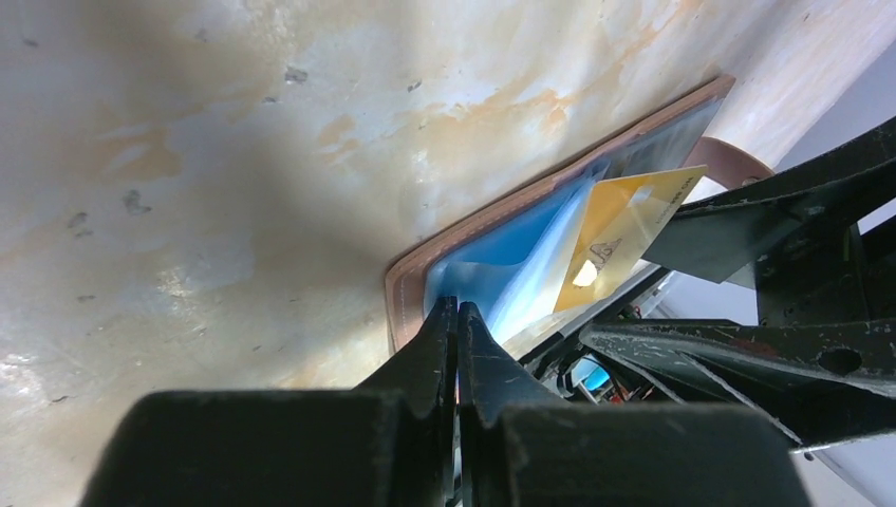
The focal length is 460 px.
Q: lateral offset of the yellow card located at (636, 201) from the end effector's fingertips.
It comes to 65 millimetres right.
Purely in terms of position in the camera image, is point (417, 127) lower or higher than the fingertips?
In the camera image, point (417, 127) appears higher than the fingertips.
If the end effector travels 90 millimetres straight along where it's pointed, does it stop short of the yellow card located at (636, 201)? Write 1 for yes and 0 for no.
0
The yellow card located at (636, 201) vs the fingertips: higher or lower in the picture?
In the picture, the yellow card located at (636, 201) appears higher than the fingertips.
